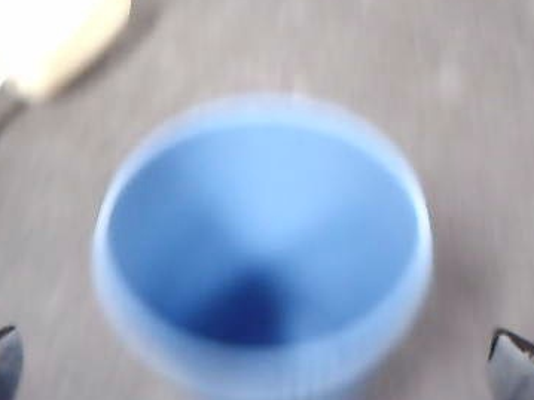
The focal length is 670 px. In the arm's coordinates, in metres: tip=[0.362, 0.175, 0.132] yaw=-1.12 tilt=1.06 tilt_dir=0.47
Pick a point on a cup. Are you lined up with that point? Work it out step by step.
Cup: at (262, 255)
Where the gripper would land if lowered straight down: (258, 380)
Gap right in the picture ≈ 0.001 m
Gap up in the picture ≈ 0.065 m
Picture right, in the arm's axes = (cos(yaw), sin(yaw)) = (cos(-1.12), sin(-1.12)) = (0.436, -0.900)
Picture up, in the arm's axes = (-sin(yaw), cos(yaw)) = (0.900, 0.436)
Move = gap right × picture right + gap up × picture up = 0.001 × (0.436, -0.900) + 0.065 × (0.900, 0.436) = (0.059, 0.027) m
Goal = tip + move = (0.362, 0.175) + (0.059, 0.027) = (0.421, 0.202) m
Length of the move = √(0.059² + 0.027²) = 0.065 m
Lined up (within 0.02 m)? 0.065 ≥ 0.02, so no
